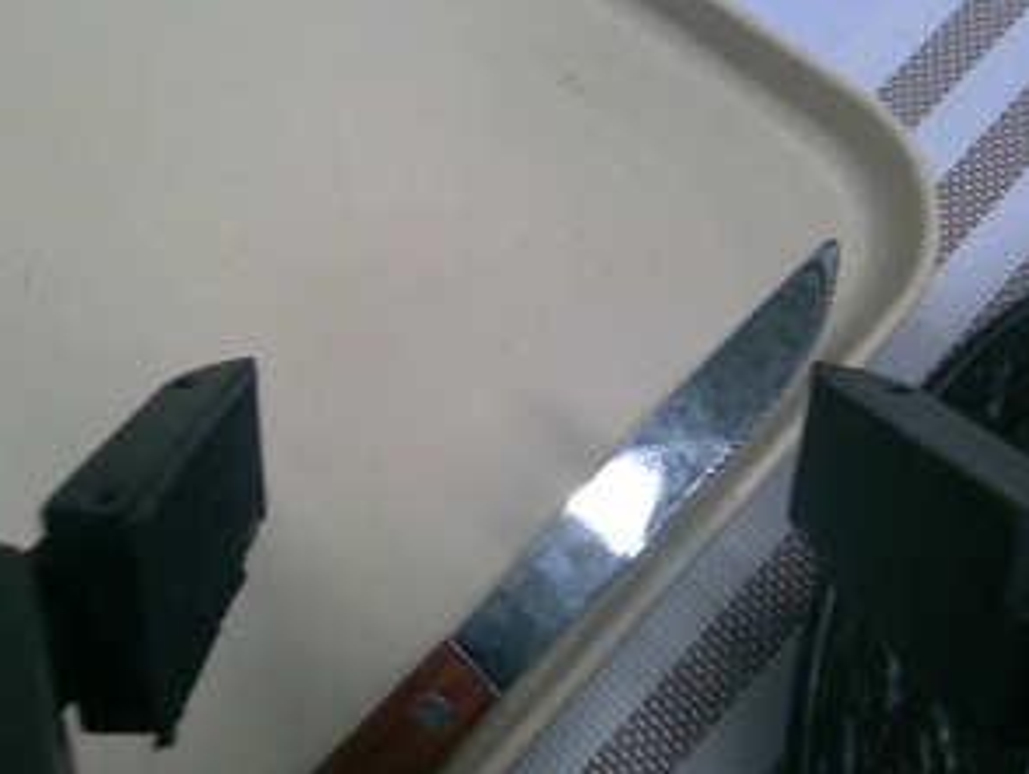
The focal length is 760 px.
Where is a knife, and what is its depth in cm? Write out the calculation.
Pixel: (698, 425)
Edge pixels: (567, 503), (628, 561)
Apparent size = sqrt((628 - 567)**2 + (561 - 503)**2) = 84 px
Physical size ~ 1.5 cm
Depth = focal length * physical size / apparent size = 760 * 1.5 / 84 = 13.6 cm
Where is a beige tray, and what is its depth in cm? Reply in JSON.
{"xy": [425, 173], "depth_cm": 16.5}
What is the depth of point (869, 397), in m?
0.084
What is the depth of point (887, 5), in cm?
17.3
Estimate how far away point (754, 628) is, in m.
0.136
